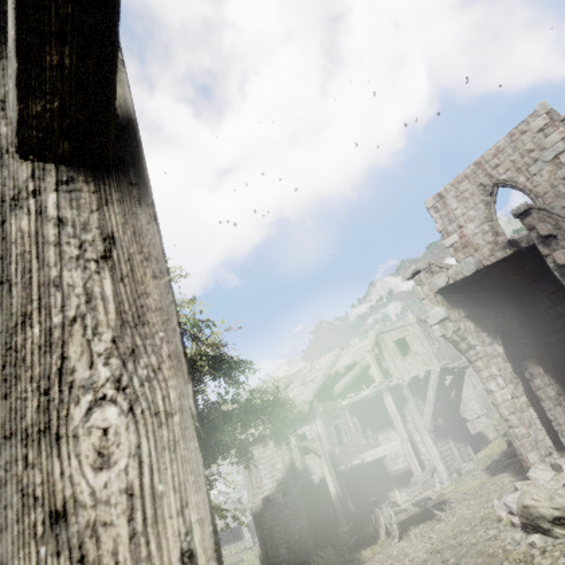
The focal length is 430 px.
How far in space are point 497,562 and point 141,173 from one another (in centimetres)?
1006

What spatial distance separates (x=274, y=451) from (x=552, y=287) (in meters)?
14.2

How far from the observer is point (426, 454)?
68.4 feet

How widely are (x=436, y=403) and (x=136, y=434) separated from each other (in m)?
26.3

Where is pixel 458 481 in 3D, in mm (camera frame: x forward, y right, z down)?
(18761, 7932, 8926)

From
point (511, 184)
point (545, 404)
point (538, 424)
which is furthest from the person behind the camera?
point (511, 184)

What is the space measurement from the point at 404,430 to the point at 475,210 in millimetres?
10438

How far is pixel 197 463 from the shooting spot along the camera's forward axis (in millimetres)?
670

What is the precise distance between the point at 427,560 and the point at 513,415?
4.33m

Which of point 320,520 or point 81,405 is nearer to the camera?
point 81,405

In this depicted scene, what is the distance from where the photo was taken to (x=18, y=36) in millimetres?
731

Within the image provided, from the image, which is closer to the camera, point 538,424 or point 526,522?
point 526,522

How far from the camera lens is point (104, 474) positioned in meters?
0.61

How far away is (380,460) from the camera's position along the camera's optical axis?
22.3 m

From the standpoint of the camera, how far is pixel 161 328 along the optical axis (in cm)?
76

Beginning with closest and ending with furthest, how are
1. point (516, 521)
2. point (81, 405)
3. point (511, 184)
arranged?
1. point (81, 405)
2. point (516, 521)
3. point (511, 184)

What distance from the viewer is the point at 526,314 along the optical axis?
15.3 meters

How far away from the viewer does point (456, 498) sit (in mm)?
14980

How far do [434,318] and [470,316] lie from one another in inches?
62.1

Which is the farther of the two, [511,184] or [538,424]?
[511,184]

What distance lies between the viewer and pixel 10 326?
0.65 metres

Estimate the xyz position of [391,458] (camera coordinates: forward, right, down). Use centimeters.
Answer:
(2193, 569, 913)

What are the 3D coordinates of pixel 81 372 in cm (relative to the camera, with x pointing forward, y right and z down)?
(66, -30, 13)
